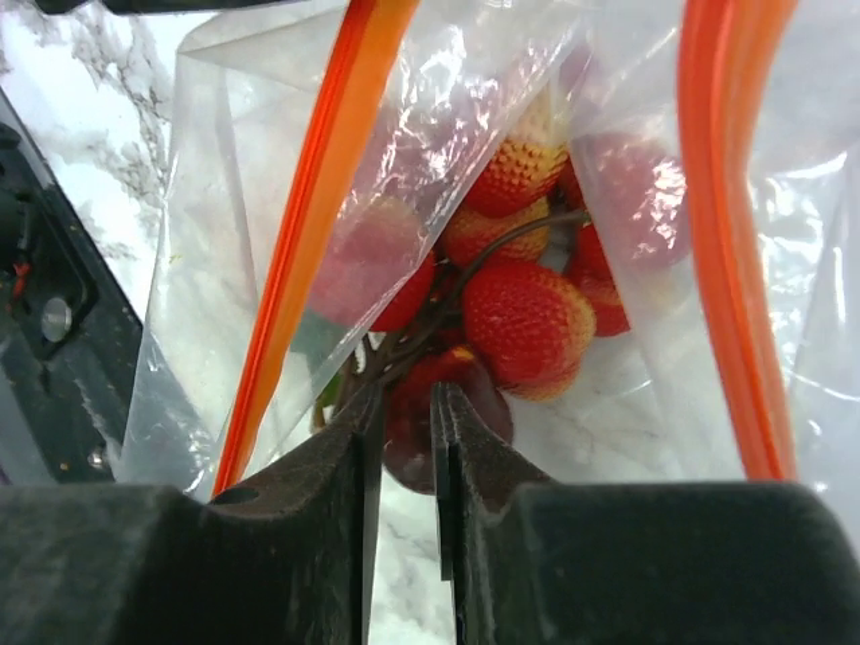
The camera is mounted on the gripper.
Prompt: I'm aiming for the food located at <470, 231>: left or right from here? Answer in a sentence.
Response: It's right for the food located at <470, 231>.

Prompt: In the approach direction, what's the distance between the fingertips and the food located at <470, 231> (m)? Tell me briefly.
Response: Around 0.058 m to go.

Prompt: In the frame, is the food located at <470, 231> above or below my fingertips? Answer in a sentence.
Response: In the frame, the food located at <470, 231> is above the fingertips.

